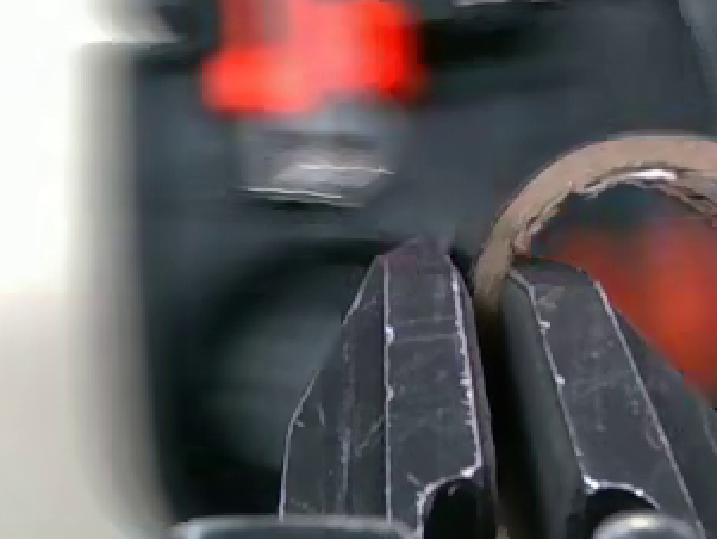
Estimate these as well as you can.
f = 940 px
depth of the spot at pixel 408,456: 6.2 cm.
more distant: the spot at pixel 337,51 or the spot at pixel 453,358: The spot at pixel 337,51.
shallower of the spot at pixel 165,339 and the spot at pixel 34,10: The spot at pixel 165,339.
the spot at pixel 122,156 z distance from camera: 17.5 cm.
